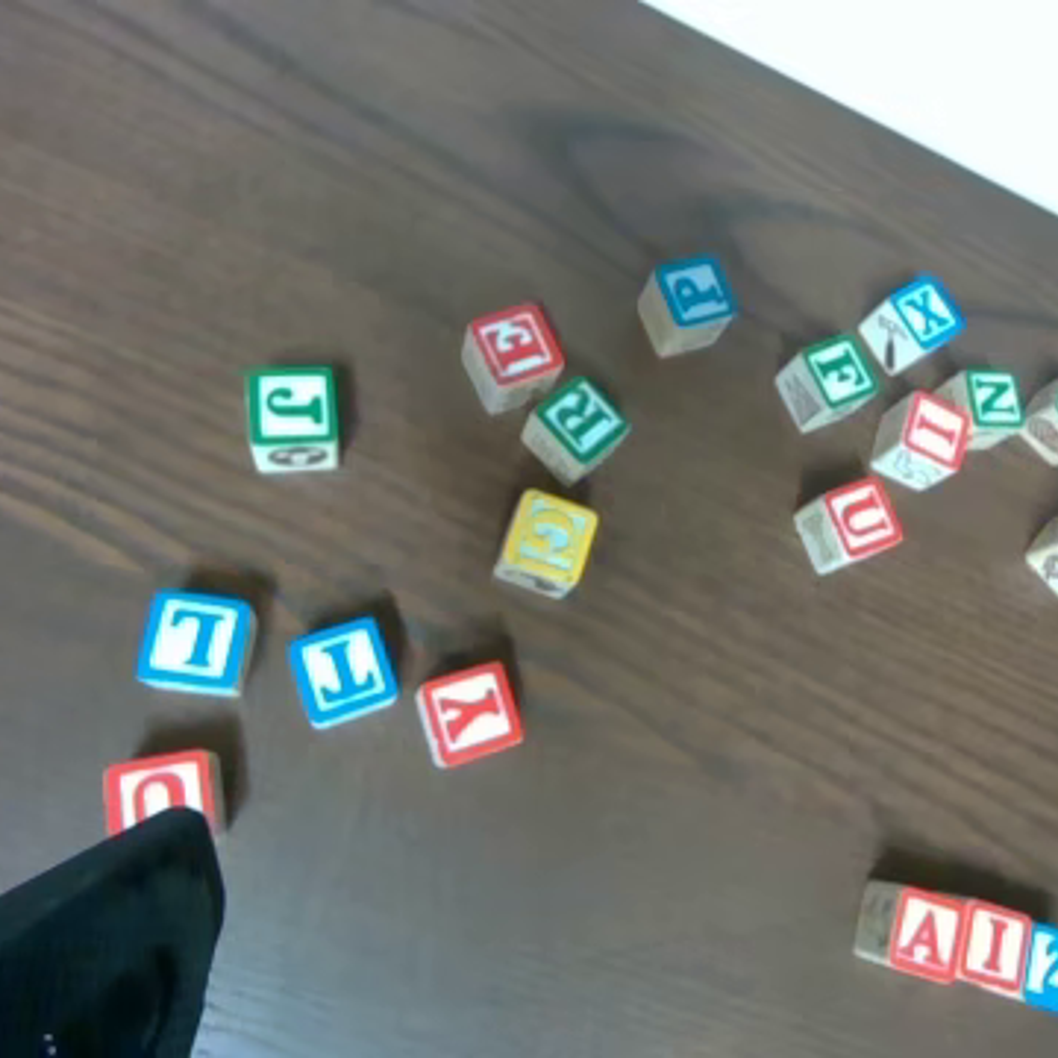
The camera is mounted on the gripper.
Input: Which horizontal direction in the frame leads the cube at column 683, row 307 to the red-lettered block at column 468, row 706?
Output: left
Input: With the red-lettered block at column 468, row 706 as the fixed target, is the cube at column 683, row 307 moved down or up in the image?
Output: down
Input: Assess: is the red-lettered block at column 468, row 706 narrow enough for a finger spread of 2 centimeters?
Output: no
